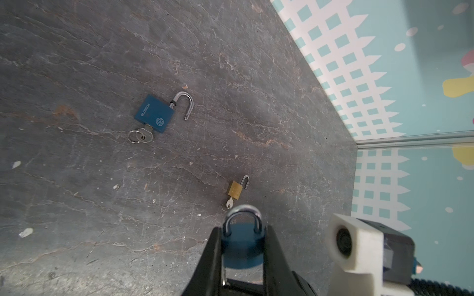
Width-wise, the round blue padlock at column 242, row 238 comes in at 2 centimeters.
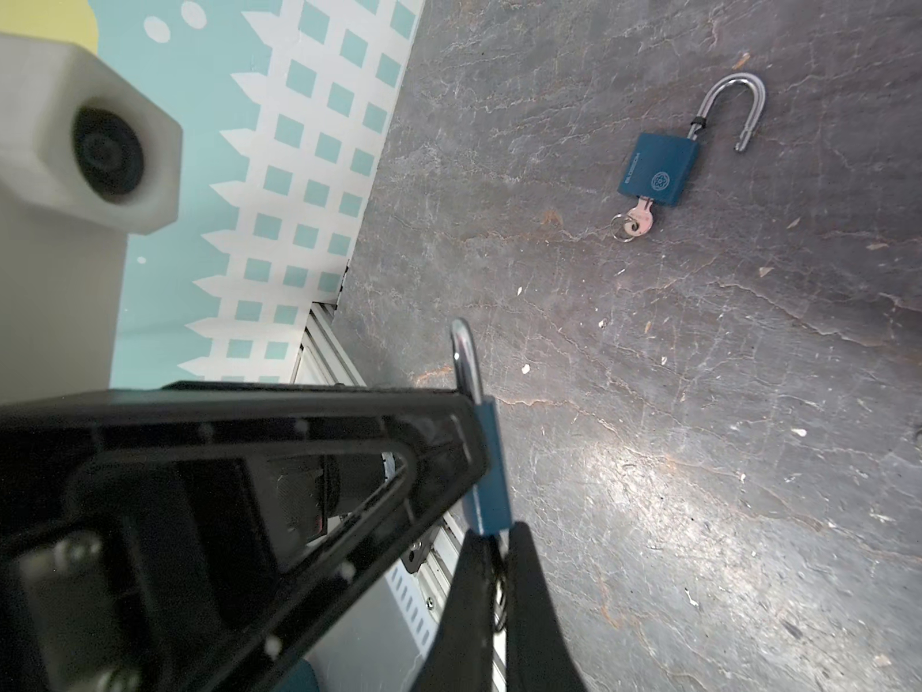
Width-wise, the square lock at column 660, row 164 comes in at 4 centimeters.
